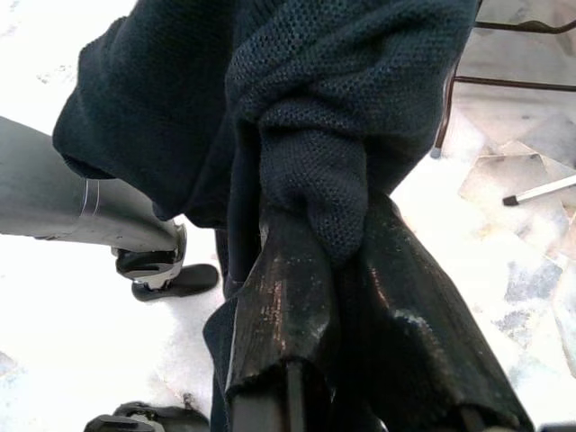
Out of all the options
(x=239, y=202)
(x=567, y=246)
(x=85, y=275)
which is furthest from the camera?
(x=567, y=246)

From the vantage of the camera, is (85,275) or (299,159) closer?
(299,159)

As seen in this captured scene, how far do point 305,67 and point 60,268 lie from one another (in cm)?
88.3

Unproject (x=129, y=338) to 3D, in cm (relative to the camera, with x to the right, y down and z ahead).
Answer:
(-32.4, 25.9, 73.7)

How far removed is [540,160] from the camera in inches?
41.24

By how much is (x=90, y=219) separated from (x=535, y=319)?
3.144ft

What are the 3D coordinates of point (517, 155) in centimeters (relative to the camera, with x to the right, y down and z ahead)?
(66.6, -16.5, 104.8)

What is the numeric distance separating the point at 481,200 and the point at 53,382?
3.519 ft

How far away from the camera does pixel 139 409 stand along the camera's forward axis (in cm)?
65.0

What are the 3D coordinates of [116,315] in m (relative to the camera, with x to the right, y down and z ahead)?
(-0.358, 0.216, 0.754)

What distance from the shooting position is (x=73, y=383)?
69.6 cm

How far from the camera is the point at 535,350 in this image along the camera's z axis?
82.1 centimetres

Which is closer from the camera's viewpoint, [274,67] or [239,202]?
[274,67]

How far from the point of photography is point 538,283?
88.8cm

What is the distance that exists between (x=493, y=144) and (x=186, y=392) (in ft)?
3.397

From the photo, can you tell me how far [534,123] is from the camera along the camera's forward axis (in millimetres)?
1108

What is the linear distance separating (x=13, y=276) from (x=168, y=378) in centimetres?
39.8

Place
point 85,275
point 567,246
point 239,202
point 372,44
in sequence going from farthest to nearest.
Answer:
point 567,246 > point 85,275 > point 239,202 > point 372,44

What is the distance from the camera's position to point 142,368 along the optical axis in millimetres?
716

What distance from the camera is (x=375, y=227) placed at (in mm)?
64

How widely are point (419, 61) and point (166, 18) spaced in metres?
0.058

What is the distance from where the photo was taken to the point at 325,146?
0.211ft

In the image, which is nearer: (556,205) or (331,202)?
(331,202)
